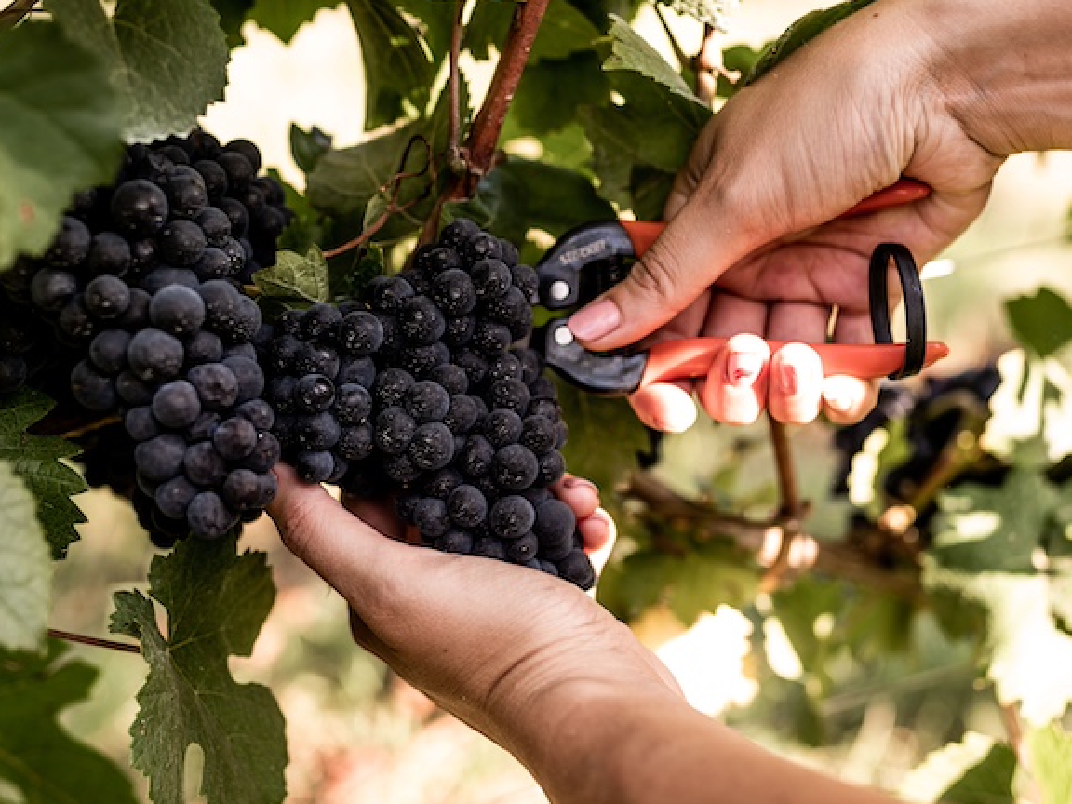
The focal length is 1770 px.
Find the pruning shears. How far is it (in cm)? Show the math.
Position in the image: (695, 354)
Edge pixels: (542, 306), (925, 306)
Span in pixels = 925 − 542 = 383 px
Physical span ≈ 17.6 cm
Distance = focal length × physical span ÷ span in pixels = 1770 × 17.6 ÷ 383 = 81.3 cm
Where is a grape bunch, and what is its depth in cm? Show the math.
Position in the image: (170, 328)
Edge pixels: (159, 142), (185, 533)
Span in pixels = √((185 − 159)² + (533 − 142)²) = 392 px
Physical span ≈ 14.4 cm
Distance = focal length × physical span ÷ span in pixels = 1770 × 14.4 ÷ 392 = 65.0 cm
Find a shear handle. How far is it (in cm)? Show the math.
Position in the image: (829, 352)
Edge pixels: (650, 360), (944, 356)
Span in pixels = √((944 − 650)² + (360 − 356)²) = 294 px
Physical span ≈ 13.7 cm
Distance = focal length × physical span ÷ span in pixels = 1770 × 13.7 ÷ 294 = 82.5 cm
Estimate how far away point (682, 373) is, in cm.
84.0
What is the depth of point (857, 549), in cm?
107.8
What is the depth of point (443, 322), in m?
0.701
